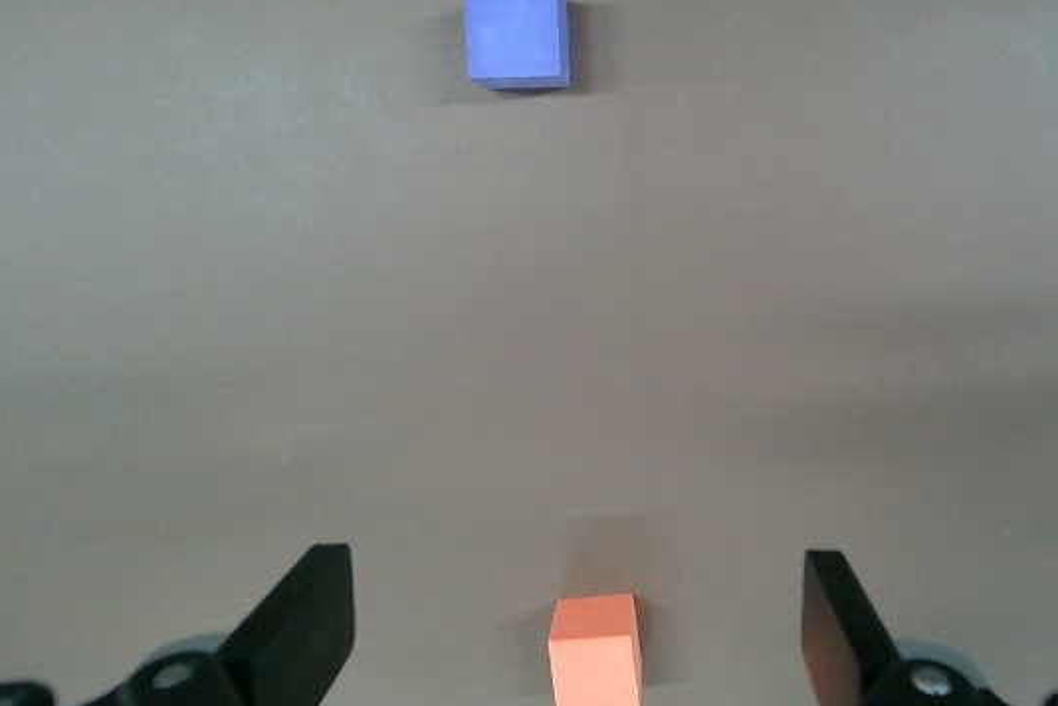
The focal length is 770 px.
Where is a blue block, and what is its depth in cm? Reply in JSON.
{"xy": [514, 18], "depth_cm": 48.5}
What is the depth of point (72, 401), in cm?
58.8
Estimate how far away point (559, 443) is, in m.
0.588
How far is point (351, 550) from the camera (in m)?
0.603
